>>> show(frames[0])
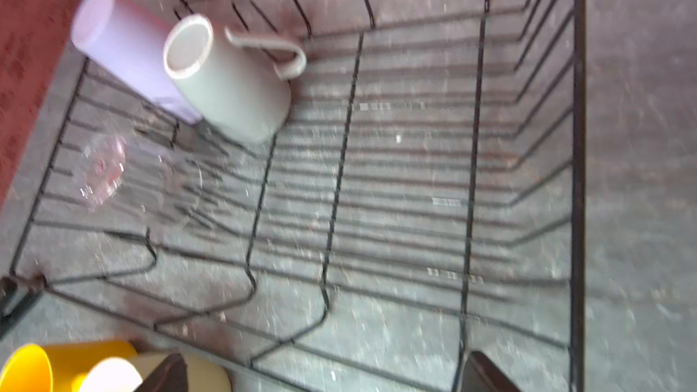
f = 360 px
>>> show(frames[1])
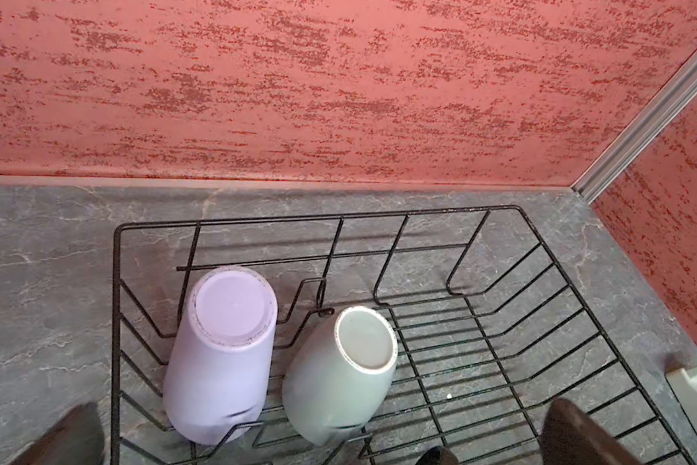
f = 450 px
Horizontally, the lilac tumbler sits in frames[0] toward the left.
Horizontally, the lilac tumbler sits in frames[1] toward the left.
